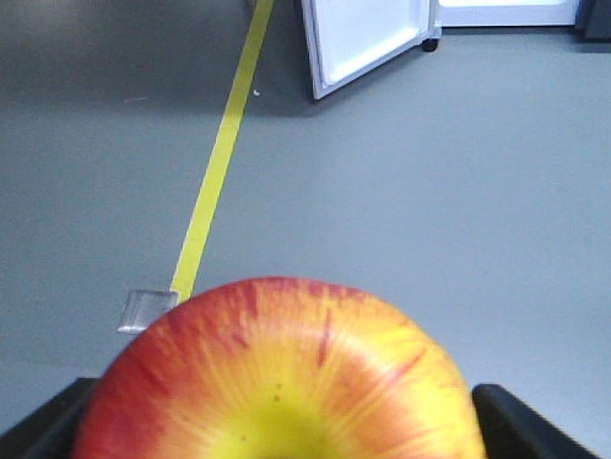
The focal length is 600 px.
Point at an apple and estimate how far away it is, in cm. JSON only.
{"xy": [281, 437], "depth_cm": 9.7}
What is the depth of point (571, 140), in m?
1.44
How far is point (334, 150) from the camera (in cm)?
153.9
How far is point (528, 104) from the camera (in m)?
1.51
